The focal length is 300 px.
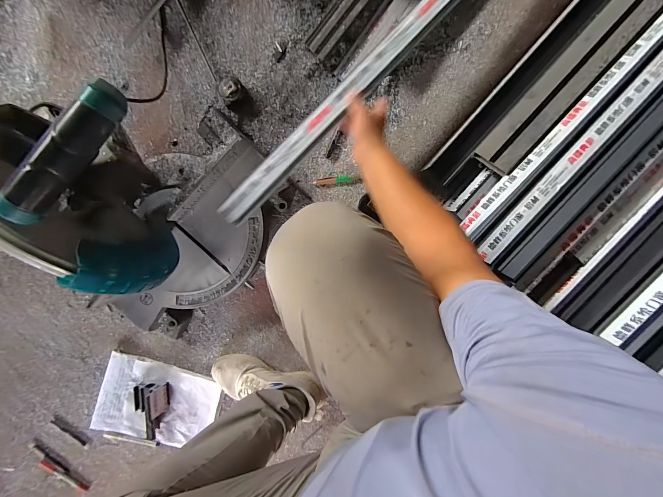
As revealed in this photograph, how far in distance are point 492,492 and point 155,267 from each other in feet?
1.422

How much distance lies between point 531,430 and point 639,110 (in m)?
0.714

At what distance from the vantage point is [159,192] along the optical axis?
2.063 feet

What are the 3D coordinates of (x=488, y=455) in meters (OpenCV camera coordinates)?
(0.090, 0.118, 0.174)

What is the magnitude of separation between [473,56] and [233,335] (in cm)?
88.0

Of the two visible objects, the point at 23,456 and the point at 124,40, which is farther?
the point at 23,456

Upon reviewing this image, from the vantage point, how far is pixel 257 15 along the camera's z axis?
2.248 ft

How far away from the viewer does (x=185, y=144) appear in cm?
71.6

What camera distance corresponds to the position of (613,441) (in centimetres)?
14.2

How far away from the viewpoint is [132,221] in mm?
522

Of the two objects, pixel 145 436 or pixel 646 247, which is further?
pixel 145 436

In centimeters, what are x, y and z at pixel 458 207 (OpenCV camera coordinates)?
(28.4, -9.0, 67.8)

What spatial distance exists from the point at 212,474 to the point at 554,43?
3.425 ft

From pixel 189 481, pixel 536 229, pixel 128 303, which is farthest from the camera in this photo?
pixel 128 303

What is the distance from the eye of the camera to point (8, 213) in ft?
0.914

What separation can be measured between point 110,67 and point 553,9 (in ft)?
3.356

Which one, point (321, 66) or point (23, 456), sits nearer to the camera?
point (321, 66)

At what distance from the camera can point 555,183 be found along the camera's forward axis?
58.6 cm

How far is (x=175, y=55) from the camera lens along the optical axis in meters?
0.694

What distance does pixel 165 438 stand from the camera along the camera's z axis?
0.793 meters

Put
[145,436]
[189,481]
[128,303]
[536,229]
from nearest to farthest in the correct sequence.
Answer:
[189,481]
[536,229]
[128,303]
[145,436]

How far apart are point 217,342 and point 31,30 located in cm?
83.2

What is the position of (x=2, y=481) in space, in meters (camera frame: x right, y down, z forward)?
(-0.891, 0.630, 0.824)
